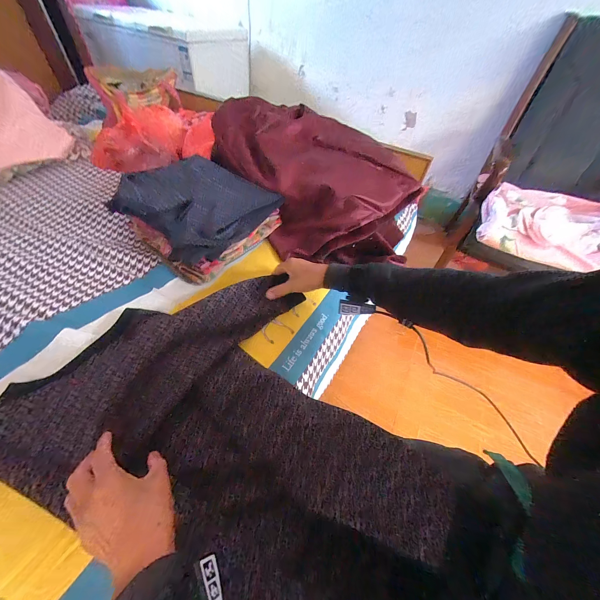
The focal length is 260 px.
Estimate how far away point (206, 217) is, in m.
0.623
